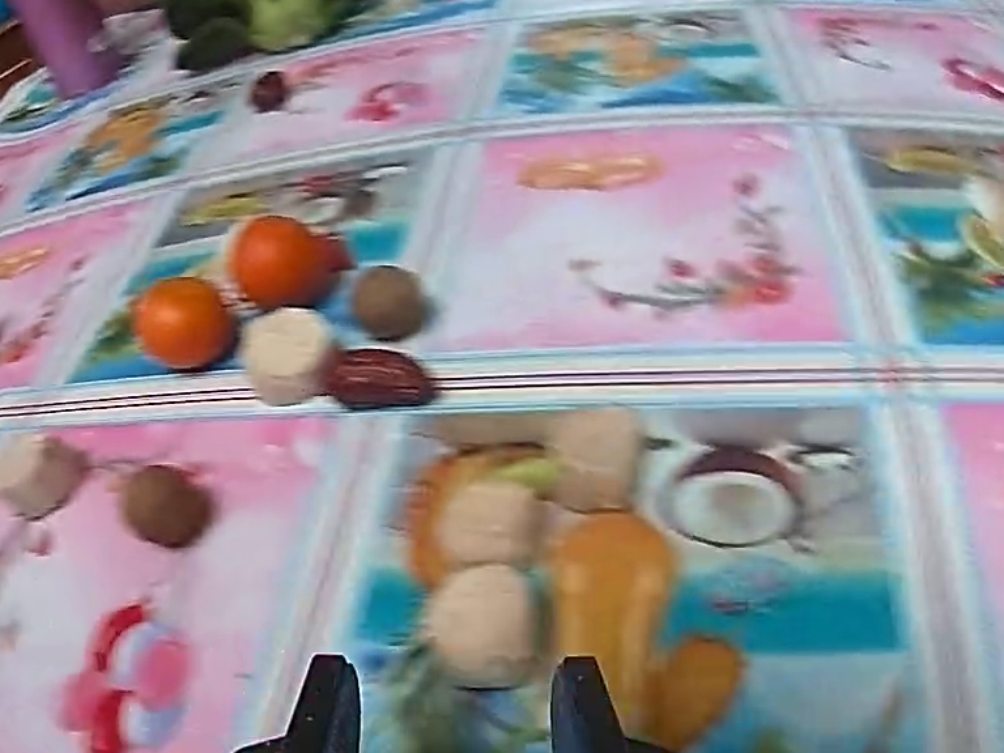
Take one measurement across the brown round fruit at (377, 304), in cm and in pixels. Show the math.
Real span: about 2.4 cm
Endpoints: (349, 304), (430, 304)
Apparent span = 430 - 349 = 81 px
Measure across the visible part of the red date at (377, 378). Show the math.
Real span: about 3.1 cm
Endpoints: (324, 378), (432, 378)
Apparent span = 432 - 324 = 108 px
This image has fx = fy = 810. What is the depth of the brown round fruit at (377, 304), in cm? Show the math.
Depth = focal length * real span / apparent span = 810 * 2.4 / 81 = 24.0 cm
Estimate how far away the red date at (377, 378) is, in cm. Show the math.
Depth = focal length * real span / apparent span = 810 * 3.1 / 108 = 23.2 cm
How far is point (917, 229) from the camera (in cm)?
22.7
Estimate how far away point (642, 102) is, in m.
0.311
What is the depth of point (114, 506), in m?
0.229
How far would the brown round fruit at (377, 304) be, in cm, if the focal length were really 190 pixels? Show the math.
Depth = focal length * real span / apparent span = 190 * 2.4 / 81 = 5.6 cm
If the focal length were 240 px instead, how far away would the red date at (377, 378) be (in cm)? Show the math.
Depth = focal length * real span / apparent span = 240 * 3.1 / 108 = 6.9 cm
